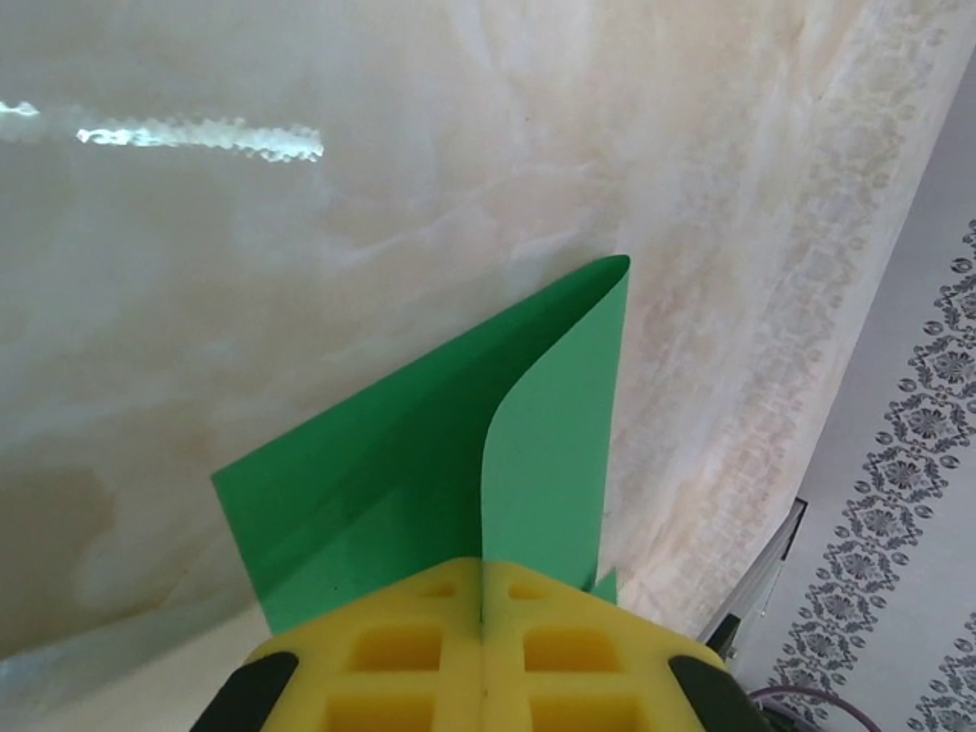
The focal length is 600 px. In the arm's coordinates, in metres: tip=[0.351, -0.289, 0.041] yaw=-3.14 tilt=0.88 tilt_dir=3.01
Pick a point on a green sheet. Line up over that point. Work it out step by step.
Green sheet: at (468, 453)
Going straight down, the gripper lands at: (387, 522)
Gap right in the picture ≈ 0.021 m
Gap up in the picture ≈ 0.003 m
Picture right, in the arm's axes = (cos(yaw), sin(yaw)) = (cos(-3.14), sin(-3.14)) = (-1.000, -0.002)
Picture up, in the arm's axes = (-sin(yaw), cos(yaw)) = (0.002, -1.000)
Move = gap right × picture right + gap up × picture up = 0.021 × (-1.000, -0.002) + 0.003 × (0.002, -1.000) = (-0.021, -0.003) m
New position = tip + move = (0.351, -0.289) + (-0.021, -0.003) = (0.330, -0.292) m
Distance to move = √((-0.021)² + (-0.003)²) = 0.021 m
Already lined up (within 0.02 m)? 0.021 ≥ 0.02, so no
